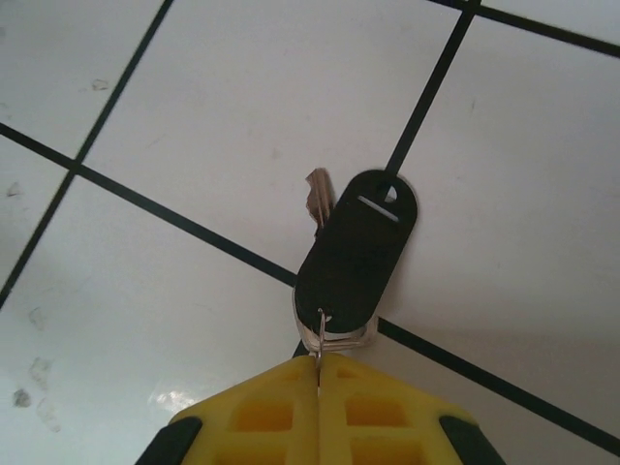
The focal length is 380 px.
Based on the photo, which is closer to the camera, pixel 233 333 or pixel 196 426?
pixel 196 426

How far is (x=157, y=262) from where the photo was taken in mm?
122

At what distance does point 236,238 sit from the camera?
4.67 inches

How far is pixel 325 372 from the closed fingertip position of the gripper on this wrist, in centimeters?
1.4

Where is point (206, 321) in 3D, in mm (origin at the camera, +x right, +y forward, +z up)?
(-31, 116, -26)

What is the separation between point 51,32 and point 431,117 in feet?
0.474

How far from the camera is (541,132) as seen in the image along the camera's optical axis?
108mm

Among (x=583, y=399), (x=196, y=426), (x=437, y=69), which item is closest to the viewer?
(x=196, y=426)

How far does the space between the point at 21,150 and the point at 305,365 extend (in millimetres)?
131

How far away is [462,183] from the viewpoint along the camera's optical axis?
110 millimetres

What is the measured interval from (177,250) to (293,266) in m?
0.038

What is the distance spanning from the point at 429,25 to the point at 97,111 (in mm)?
116

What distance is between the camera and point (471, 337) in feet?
0.337

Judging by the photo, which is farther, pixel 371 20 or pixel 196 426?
pixel 371 20

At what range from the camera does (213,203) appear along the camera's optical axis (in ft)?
0.400

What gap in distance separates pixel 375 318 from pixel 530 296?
0.042 metres

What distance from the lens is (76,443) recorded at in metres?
0.116

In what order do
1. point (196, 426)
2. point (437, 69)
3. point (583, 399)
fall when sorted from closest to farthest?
1. point (196, 426)
2. point (583, 399)
3. point (437, 69)

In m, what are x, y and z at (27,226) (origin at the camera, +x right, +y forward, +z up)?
(-0.098, 0.132, 0.004)

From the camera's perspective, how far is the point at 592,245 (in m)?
0.101

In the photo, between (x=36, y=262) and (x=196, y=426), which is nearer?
(x=196, y=426)

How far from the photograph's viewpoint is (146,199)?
0.126 meters

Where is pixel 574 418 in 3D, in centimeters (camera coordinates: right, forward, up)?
(6.7, 9.5, -4.6)

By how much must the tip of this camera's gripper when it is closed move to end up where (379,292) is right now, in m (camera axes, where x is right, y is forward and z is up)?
(0.017, 0.011, 0.019)

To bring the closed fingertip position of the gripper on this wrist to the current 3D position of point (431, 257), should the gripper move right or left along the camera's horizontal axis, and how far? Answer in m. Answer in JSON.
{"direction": "right", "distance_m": 0.032}

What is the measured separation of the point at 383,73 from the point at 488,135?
0.122 feet

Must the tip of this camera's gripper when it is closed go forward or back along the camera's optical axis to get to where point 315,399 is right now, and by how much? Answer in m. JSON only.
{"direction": "back", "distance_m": 0.024}
